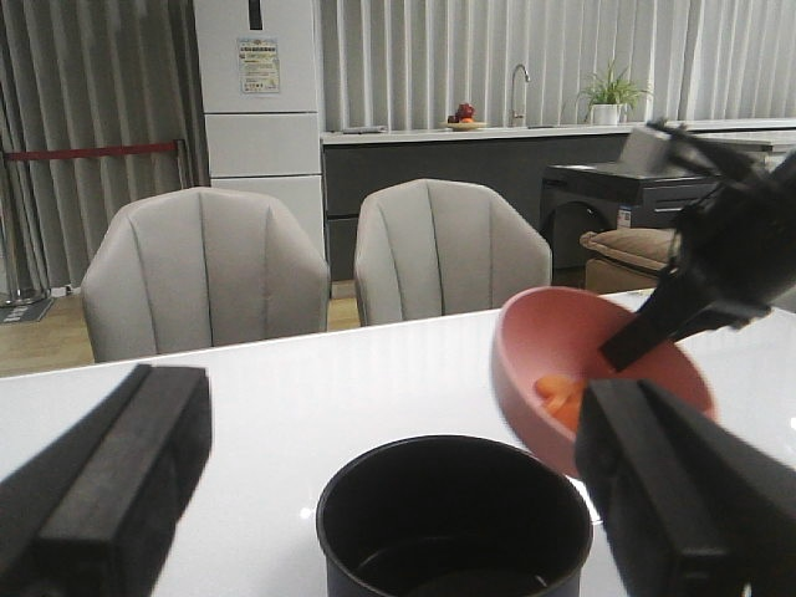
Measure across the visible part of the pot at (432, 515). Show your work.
Physical size: about 16.3 cm
Edge pixels: (317, 516), (588, 516)
Size in the image = 588 - 317 = 271 px
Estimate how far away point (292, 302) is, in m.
1.31
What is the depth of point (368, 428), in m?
0.65
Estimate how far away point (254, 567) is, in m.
0.45
